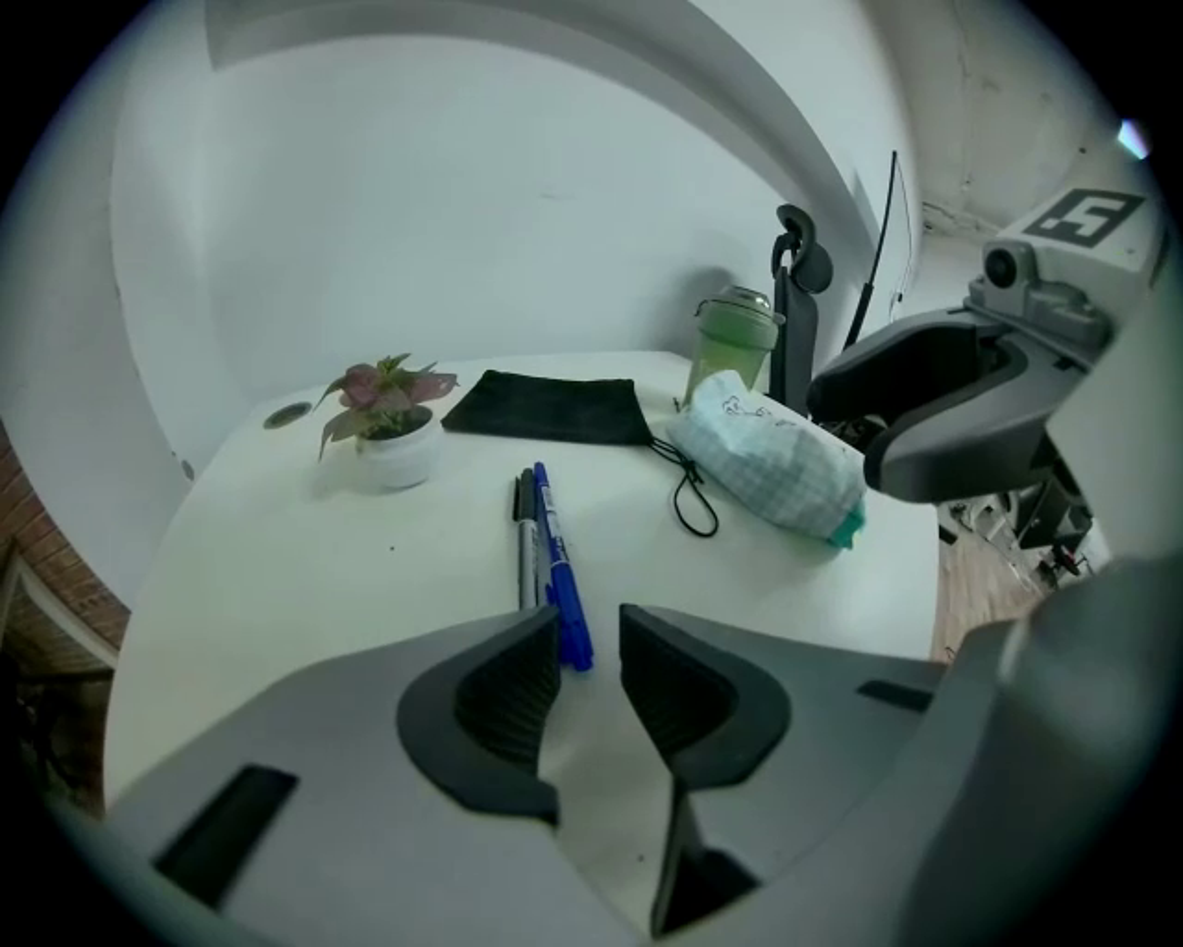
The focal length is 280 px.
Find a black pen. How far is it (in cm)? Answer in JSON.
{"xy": [524, 494], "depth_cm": 17.2}
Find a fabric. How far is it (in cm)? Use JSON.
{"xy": [507, 405], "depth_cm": 27.8}
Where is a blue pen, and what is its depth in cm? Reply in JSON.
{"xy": [561, 592], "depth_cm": 12.2}
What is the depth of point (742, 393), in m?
0.248
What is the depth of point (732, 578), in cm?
14.7
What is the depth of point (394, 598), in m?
0.114
